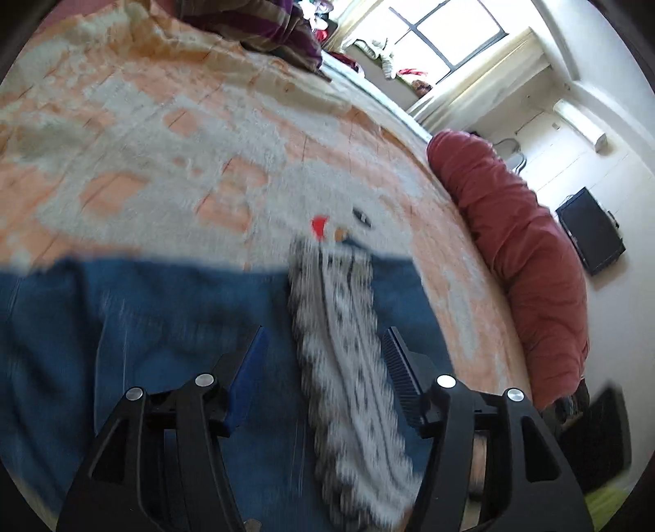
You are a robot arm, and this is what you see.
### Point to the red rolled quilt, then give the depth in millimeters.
column 511, row 245, 601 mm

